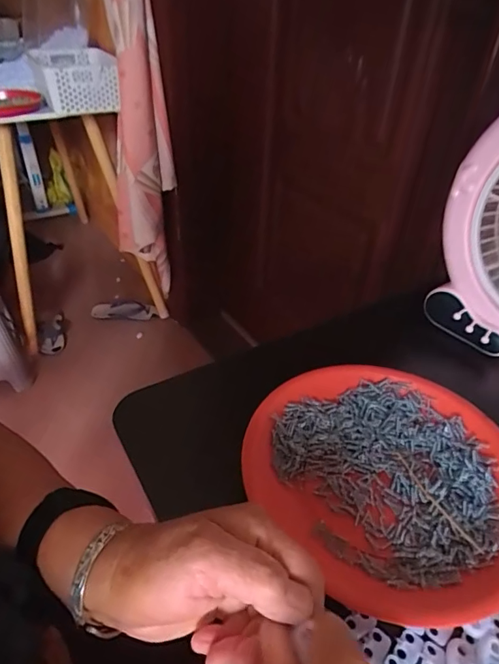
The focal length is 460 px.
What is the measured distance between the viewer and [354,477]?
0.34m

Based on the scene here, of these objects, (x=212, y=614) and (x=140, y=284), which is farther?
(x=140, y=284)

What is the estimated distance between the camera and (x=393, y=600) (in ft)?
0.86

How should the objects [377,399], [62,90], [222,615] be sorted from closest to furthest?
[222,615]
[377,399]
[62,90]

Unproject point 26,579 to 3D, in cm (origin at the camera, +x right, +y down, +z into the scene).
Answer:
(-11.6, 12.9, 23.9)

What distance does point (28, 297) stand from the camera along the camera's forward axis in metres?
1.42

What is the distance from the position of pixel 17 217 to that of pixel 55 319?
426 mm

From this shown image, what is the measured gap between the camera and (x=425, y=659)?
0.25 m

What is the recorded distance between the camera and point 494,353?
444 millimetres

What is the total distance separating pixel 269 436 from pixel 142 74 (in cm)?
105.3

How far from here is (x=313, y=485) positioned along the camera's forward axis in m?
0.33

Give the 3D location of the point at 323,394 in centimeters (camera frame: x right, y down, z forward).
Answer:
(6.2, 5.2, 38.1)

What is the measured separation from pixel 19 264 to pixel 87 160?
1.05 meters

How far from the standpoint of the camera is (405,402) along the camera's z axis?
379 mm

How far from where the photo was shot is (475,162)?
1.355ft

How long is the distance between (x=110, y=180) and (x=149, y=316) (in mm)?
523

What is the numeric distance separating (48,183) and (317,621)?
252.0 cm

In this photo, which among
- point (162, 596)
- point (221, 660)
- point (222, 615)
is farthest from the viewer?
point (222, 615)

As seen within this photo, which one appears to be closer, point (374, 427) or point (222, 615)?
point (222, 615)

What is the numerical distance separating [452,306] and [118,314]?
1.42 m

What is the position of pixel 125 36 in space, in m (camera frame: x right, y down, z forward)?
(-0.280, -0.666, 1.034)

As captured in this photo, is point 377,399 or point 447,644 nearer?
point 447,644

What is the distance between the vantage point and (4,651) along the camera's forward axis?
0.733 ft
